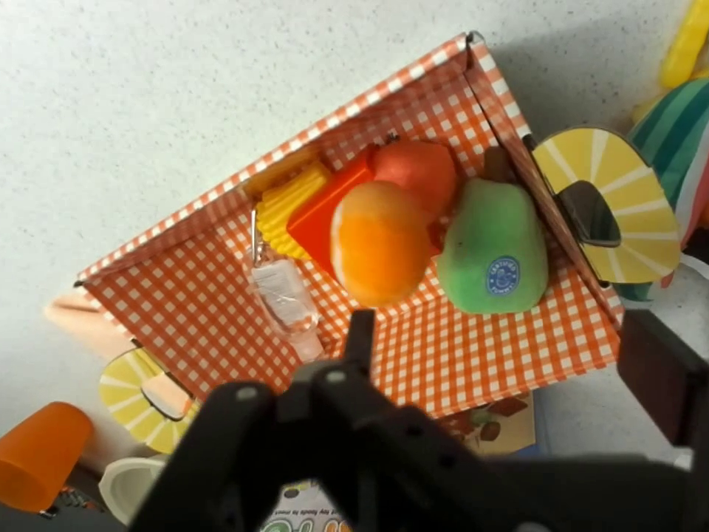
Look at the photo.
Quick one: depth of the surface at (159, 120)? -> ~37.0 centimetres
Quick one: depth of the surface at (559, 253)? -> ~33.1 centimetres
Quick one: depth of the surface at (533, 386)? -> ~28.8 centimetres
Quick one: depth of the surface at (449, 142)? -> ~31.7 centimetres
